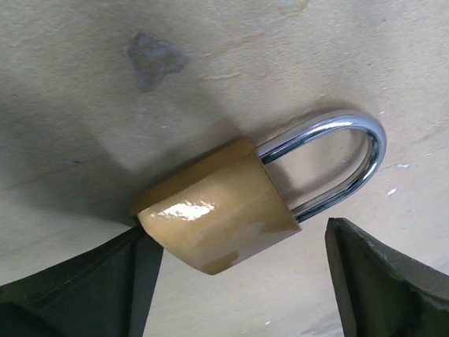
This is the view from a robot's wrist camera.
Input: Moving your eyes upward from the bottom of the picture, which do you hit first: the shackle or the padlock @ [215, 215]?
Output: The padlock.
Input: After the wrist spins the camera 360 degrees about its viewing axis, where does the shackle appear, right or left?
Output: Right.
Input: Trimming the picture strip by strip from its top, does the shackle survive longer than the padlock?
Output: No.
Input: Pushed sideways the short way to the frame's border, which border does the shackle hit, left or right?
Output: Right.
